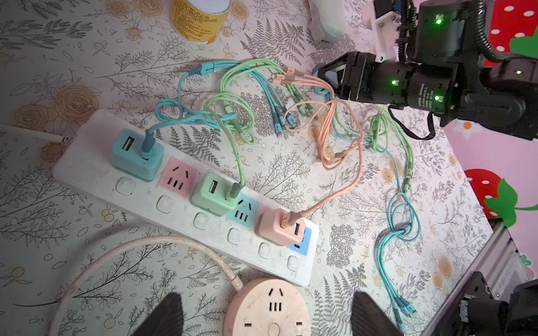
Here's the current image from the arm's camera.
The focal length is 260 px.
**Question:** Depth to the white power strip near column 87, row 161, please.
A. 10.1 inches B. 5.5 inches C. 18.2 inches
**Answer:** A.

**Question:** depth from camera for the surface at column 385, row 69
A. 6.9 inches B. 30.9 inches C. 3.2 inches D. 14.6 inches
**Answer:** D.

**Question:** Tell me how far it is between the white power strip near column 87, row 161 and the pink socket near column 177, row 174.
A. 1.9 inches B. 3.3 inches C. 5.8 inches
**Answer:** B.

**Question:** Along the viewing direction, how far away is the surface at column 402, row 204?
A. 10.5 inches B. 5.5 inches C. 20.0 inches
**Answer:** C.

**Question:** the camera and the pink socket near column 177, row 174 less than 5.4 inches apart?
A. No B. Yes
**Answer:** A.

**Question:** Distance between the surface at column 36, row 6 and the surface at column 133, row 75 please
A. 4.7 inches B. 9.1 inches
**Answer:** A.

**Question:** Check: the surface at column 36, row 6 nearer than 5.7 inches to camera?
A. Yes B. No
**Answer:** B.

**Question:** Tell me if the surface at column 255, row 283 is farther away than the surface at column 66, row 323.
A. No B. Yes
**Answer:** B.

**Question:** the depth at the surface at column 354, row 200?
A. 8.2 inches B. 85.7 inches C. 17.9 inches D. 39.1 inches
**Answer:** C.

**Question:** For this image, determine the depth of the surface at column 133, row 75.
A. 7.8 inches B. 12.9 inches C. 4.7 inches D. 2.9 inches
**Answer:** B.

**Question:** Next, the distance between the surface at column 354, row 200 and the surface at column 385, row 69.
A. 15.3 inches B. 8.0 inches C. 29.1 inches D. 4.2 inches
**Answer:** B.

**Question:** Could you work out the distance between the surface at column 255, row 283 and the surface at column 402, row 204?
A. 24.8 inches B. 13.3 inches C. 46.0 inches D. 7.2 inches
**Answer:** B.

